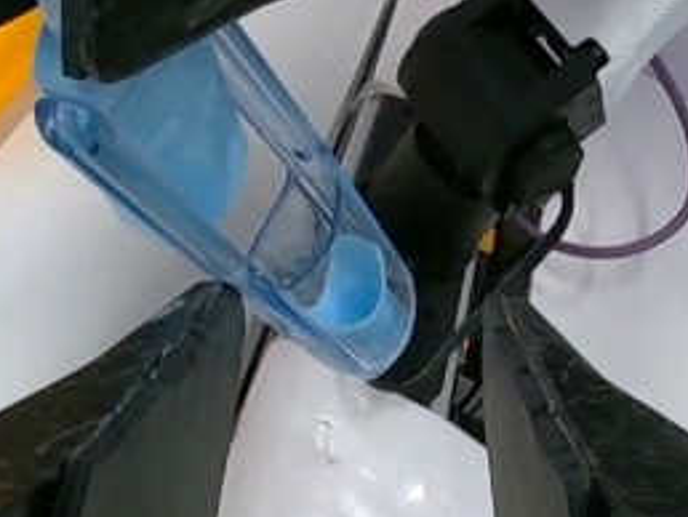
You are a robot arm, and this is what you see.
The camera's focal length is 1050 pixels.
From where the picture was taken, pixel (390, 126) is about 0.58 m away.
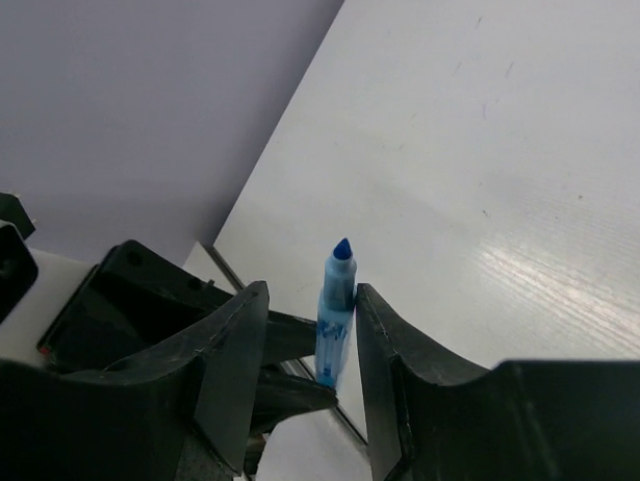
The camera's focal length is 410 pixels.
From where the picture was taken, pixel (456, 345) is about 0.35 m away.
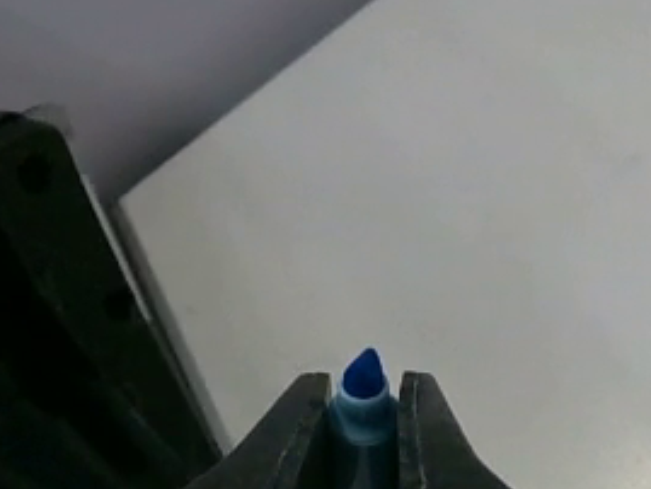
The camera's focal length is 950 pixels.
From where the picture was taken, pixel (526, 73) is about 0.59 m away.
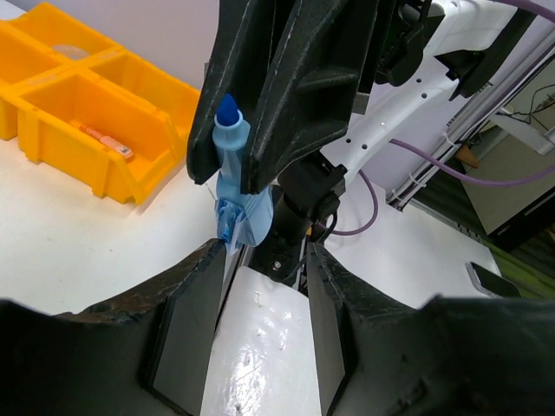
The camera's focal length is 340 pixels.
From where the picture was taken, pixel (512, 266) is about 3.00 m away.
